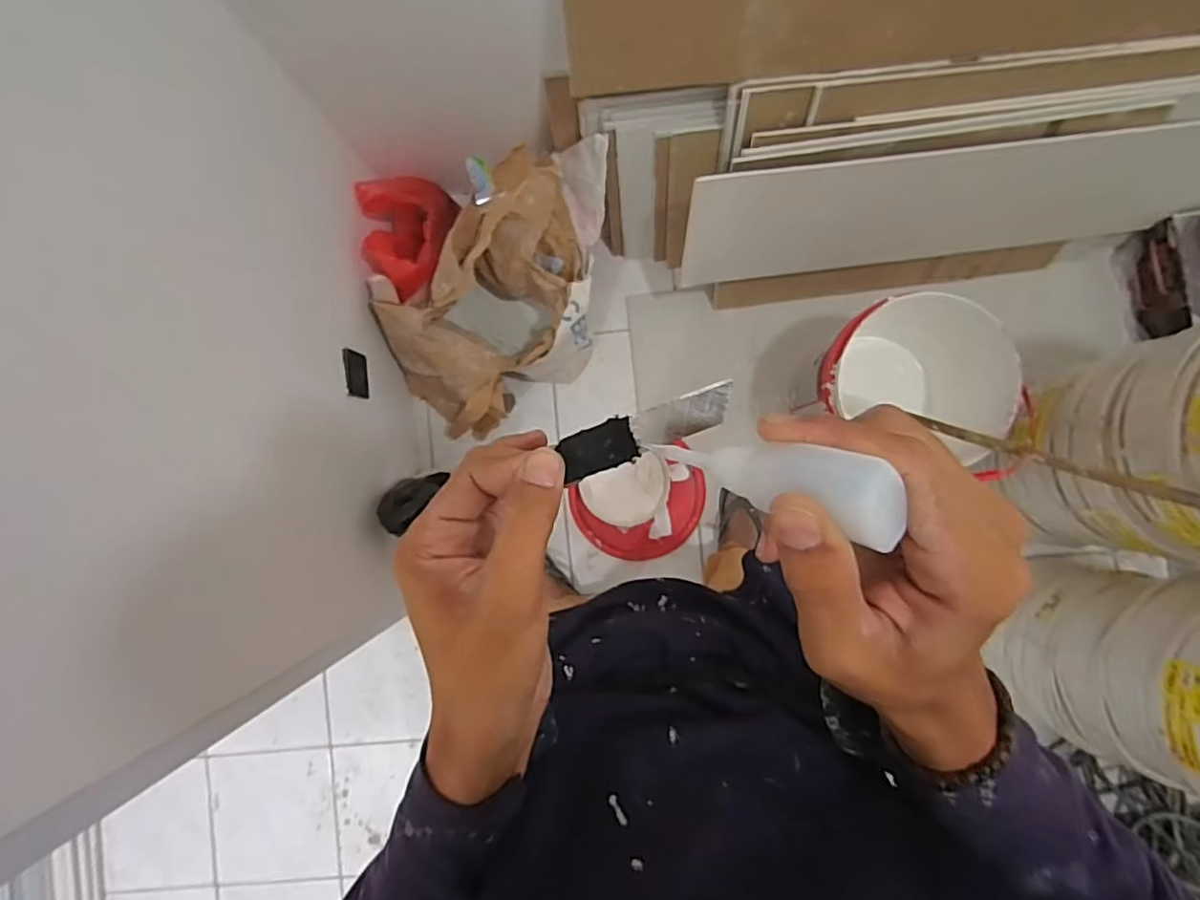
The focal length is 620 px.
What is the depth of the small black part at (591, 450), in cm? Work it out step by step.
Edges: (562, 460), (633, 433)
True size ≈ 3.2 cm
Size in the image = sqrt((633 - 562)^2 + (460 - 433)^2) = 76 px
Distance = focal length * true size / size in the image = 620 * 3.2 / 76 = 26.1 cm
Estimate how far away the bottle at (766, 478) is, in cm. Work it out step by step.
Edges: (649, 446), (904, 536)
True size ≈ 9.0 cm
Size in the image = sqrt((904 - 649)^2 + (536 - 446)^2) = 270 px
Distance = focal length * true size / size in the image = 620 * 9.0 / 270 = 20.7 cm
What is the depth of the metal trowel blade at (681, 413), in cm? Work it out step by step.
Edges: (631, 431), (732, 391)
True size ≈ 4.7 cm
Size in the image = sqrt((732 - 631)^2 + (431 - 391)^2) = 109 px
Distance = focal length * true size / size in the image = 620 * 4.7 / 109 = 26.7 cm
